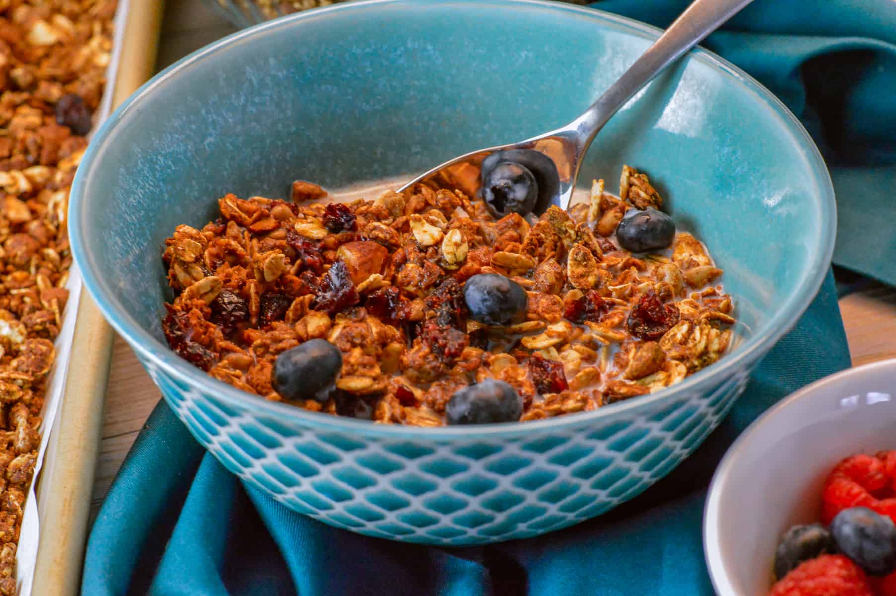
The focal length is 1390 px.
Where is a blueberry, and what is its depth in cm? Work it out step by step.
Pixel: (484, 404)
Edge pixels: (445, 409), (521, 400)
Size in the image = sqrt((521 - 445)^2 + (409 - 400)^2) = 77 px
Physical size: about 1.5 cm
Depth = focal length * physical size / size in the image = 1390 * 1.5 / 77 = 27.1 cm
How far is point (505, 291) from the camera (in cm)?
29.9
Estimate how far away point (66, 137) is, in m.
0.399
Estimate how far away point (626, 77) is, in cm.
33.8
